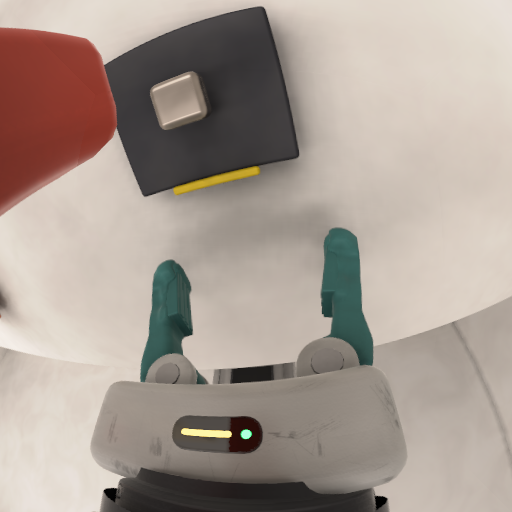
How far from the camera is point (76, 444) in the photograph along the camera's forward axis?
3.739 feet

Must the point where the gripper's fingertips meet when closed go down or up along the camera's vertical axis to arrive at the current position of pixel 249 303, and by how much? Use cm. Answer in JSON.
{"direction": "down", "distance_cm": 3.2}

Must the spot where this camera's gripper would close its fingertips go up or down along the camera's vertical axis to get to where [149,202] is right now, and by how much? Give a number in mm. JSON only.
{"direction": "up", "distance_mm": 33}

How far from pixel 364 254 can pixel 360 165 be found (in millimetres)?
59

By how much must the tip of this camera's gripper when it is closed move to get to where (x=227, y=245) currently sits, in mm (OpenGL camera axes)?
(-15, 9, -18)

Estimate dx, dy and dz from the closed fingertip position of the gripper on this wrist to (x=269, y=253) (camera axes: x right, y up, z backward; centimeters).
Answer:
(1.0, 0.4, -2.1)

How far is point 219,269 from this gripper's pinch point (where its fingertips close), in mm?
37

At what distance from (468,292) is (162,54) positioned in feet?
0.965

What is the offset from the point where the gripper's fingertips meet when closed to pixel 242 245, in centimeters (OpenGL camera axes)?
(-0.6, 0.9, -1.8)

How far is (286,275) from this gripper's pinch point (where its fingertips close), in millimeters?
39

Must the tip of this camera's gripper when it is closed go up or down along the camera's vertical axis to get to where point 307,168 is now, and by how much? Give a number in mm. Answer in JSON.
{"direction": "up", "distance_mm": 47}

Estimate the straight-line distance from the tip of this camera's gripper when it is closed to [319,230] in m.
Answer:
0.044

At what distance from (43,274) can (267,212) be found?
21.3cm

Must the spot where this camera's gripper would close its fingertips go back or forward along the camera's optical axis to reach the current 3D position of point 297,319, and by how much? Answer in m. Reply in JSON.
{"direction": "forward", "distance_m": 0.058}

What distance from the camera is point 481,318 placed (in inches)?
41.17

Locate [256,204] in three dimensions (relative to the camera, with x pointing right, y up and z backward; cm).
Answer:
(0.0, 2.8, -12.6)

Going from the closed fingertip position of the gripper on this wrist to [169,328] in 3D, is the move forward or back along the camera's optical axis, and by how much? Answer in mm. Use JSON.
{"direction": "back", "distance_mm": 35}

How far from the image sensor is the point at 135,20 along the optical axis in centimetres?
6.4

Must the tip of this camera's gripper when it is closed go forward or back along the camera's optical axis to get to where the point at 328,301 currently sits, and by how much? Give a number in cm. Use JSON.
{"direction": "back", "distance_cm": 3.7}

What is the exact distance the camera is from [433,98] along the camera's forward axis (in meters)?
0.083
